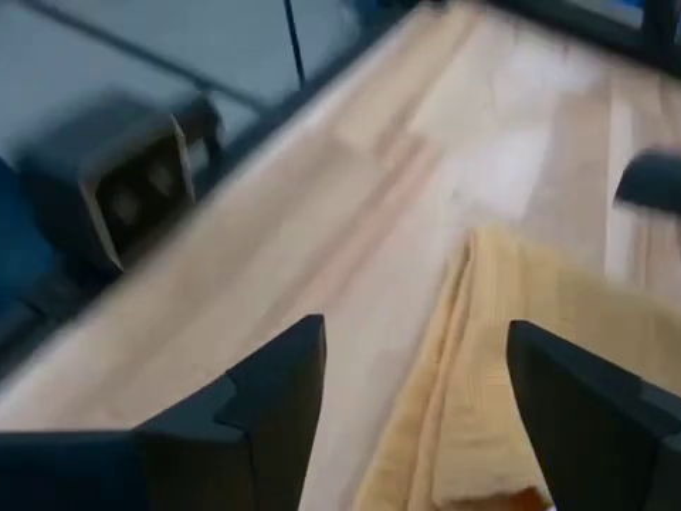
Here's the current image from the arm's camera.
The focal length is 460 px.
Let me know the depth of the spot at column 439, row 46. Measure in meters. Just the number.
0.370
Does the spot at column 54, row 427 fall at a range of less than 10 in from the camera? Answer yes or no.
Yes.
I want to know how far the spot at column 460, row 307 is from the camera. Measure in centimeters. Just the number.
19.5
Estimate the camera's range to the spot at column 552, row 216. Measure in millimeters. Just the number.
247
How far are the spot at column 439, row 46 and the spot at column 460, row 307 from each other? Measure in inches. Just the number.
10.3
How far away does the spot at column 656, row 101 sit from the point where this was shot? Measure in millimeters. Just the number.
379
